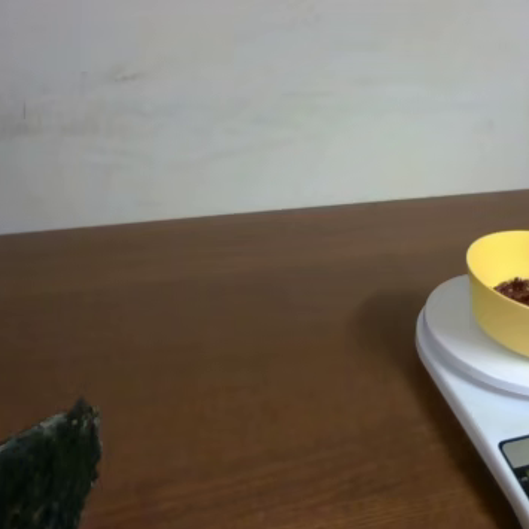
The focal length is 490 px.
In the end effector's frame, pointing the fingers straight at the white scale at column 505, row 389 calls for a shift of 11.3 cm to the right and 13.4 cm down.
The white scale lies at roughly 31.0 cm from the camera.
